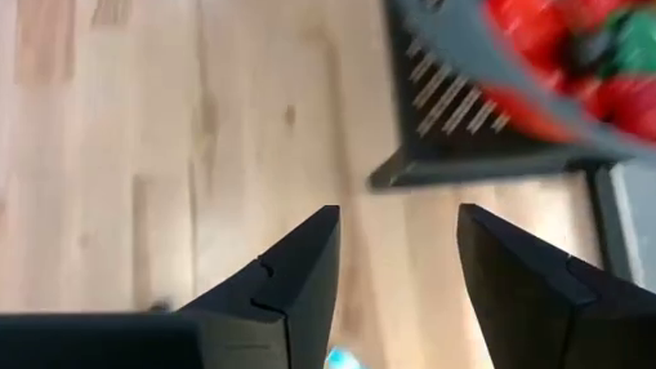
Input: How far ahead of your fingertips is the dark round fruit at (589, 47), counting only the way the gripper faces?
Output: about 10.3 cm
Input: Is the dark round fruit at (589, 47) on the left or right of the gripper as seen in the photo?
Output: right
